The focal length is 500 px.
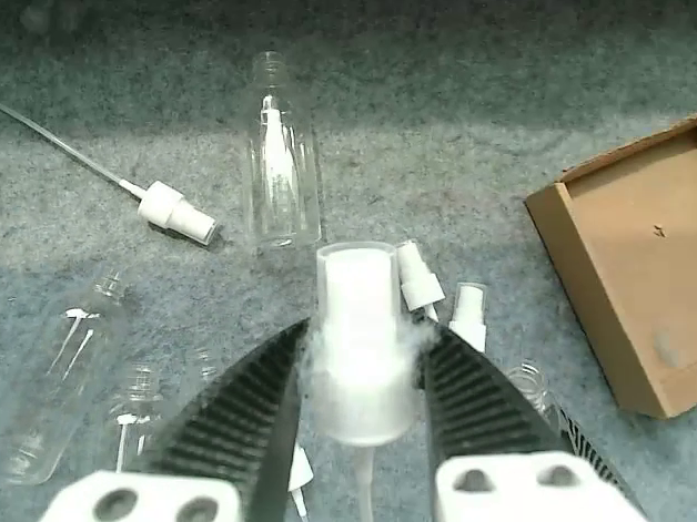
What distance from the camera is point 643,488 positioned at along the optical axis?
32.3 centimetres

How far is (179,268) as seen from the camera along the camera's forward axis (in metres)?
0.294

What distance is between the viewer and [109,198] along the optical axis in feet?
0.963

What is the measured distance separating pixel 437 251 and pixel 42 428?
0.248 metres

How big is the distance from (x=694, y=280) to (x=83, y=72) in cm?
41.9

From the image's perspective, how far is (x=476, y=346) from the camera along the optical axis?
296mm

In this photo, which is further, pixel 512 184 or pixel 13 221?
pixel 512 184

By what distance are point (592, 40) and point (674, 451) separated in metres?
0.288

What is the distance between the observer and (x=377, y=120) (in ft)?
1.068

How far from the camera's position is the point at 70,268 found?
28.5 centimetres

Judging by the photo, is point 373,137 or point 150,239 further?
point 373,137

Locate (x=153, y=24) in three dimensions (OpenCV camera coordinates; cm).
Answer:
(-12.0, -14.5, 30.9)

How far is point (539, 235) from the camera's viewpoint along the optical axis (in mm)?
333

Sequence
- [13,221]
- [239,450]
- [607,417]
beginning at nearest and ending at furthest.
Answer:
[239,450] → [13,221] → [607,417]

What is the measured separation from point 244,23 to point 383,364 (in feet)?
0.907

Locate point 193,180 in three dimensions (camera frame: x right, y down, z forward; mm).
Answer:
(-93, -49, 302)

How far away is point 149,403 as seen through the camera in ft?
0.927
